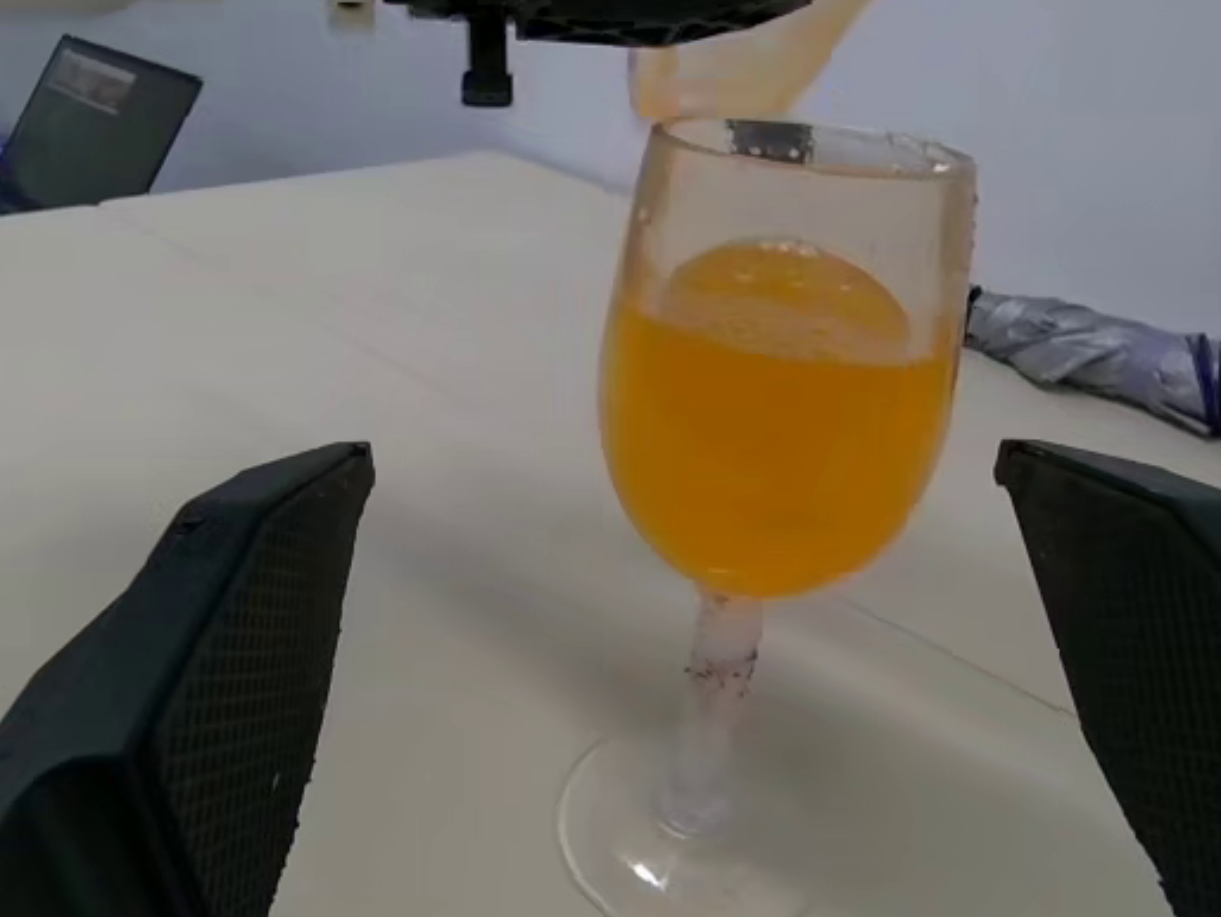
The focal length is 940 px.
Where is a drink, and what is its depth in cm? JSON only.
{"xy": [775, 407], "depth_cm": 16.9}
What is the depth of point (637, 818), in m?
0.24
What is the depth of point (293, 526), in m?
0.08
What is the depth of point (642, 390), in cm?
18.2
